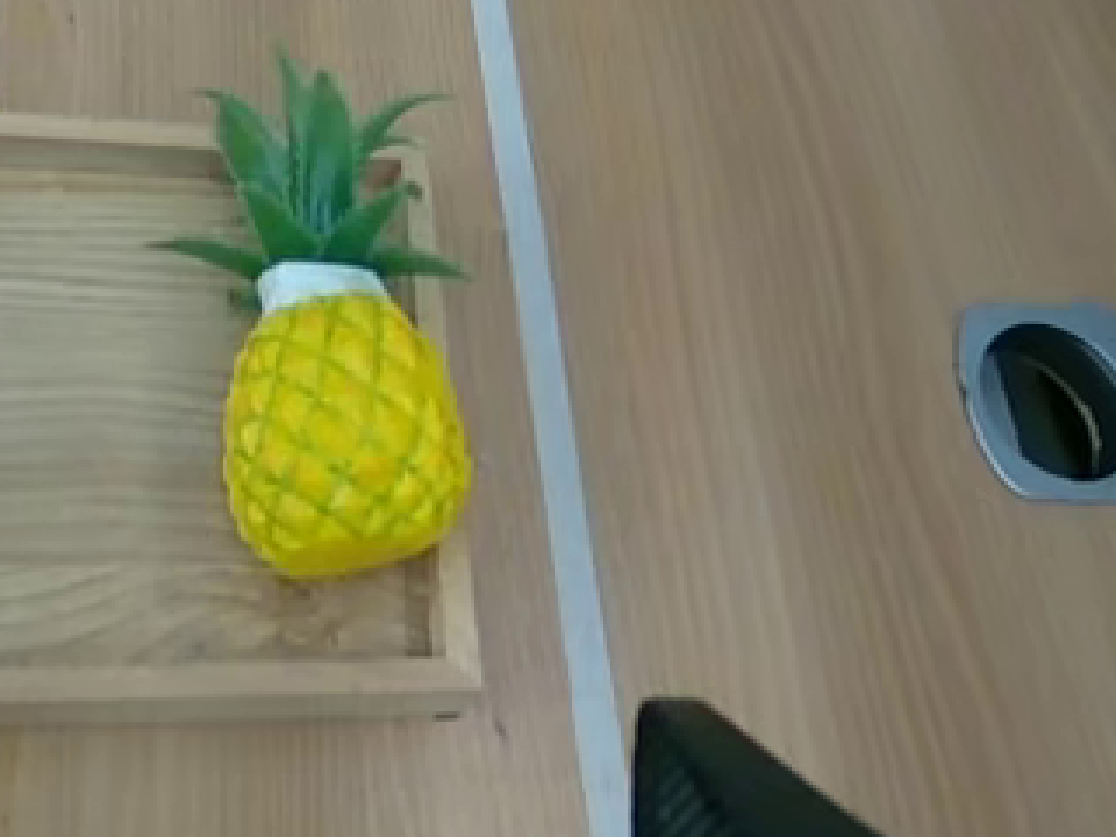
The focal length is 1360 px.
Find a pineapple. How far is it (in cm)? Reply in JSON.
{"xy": [343, 423], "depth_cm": 30.0}
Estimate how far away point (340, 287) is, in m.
0.324
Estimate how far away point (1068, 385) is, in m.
0.434
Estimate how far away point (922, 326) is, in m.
0.430
